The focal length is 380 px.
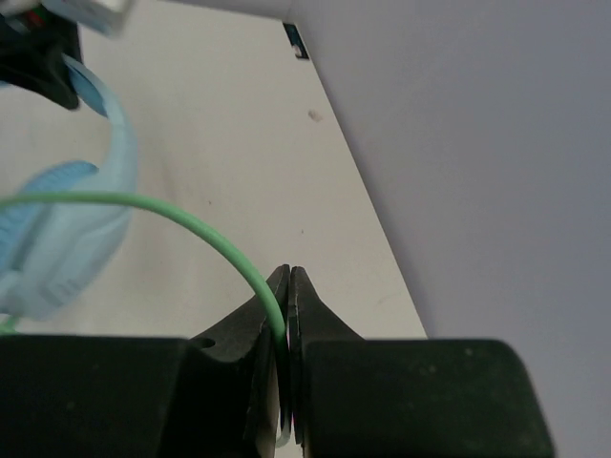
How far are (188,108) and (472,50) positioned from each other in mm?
441

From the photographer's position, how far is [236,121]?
0.650 m

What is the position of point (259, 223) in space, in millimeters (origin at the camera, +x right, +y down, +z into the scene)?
(-73, -17, 584)

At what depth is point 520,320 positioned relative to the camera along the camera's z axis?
503 millimetres

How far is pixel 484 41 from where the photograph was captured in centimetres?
49.8

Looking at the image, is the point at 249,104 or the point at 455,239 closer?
the point at 455,239

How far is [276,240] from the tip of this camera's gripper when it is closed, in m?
0.438

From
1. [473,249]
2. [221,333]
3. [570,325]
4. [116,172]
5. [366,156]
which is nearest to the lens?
[221,333]

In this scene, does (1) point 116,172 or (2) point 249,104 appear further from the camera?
(2) point 249,104

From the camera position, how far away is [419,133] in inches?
23.96

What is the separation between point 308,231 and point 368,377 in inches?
23.12

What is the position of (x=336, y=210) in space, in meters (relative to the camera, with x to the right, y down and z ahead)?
(0.054, -0.043, 0.663)

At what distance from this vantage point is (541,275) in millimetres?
474

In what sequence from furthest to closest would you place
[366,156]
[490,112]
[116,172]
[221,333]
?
[366,156] > [490,112] > [116,172] > [221,333]

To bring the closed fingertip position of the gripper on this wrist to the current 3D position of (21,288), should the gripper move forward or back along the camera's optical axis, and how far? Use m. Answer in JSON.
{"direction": "forward", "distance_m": 0.082}

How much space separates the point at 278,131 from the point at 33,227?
505mm

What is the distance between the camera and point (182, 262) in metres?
0.508

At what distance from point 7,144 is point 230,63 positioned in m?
0.394

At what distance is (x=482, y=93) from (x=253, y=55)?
17.64 inches

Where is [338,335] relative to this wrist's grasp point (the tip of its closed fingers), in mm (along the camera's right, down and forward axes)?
(13, 5, -68)

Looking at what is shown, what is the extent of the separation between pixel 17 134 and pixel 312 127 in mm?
467

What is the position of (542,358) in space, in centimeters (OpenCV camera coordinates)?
(31.0, 16.2, 48.3)

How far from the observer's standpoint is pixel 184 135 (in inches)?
23.33

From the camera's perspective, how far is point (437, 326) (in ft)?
2.049

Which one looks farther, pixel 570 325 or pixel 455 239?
pixel 455 239

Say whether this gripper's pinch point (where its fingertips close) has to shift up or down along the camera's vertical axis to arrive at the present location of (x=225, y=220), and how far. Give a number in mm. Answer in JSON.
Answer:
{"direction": "up", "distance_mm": 37}

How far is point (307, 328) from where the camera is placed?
85mm
